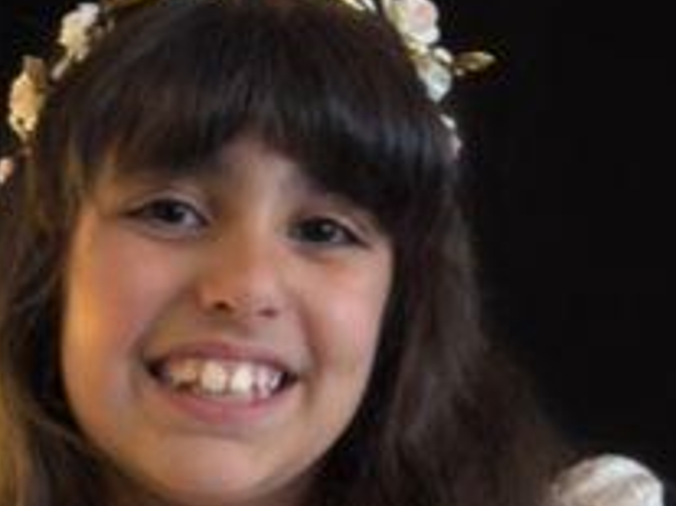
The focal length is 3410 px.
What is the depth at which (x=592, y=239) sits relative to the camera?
4.94 m

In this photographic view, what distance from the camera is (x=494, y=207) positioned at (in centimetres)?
493

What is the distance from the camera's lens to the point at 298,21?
2.12m

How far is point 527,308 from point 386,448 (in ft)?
8.98

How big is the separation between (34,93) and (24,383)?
190 millimetres

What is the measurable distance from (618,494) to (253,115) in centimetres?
37

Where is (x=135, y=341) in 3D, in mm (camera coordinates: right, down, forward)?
(-123, 54, 2074)

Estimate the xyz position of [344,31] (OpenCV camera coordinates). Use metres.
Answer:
(0.00, -0.14, 2.13)

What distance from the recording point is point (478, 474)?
7.26 feet

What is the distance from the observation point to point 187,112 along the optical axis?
207 cm

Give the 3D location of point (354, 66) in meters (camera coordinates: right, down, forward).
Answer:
(0.01, -0.11, 2.10)

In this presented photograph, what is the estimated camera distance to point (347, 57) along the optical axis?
2.11 metres

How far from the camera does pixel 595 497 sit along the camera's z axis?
2.24 meters

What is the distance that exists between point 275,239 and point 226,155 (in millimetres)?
61

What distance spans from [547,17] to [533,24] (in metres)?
0.02

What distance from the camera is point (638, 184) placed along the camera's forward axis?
195 inches

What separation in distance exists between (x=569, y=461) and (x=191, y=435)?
1.11ft

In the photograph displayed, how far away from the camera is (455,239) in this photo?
218cm
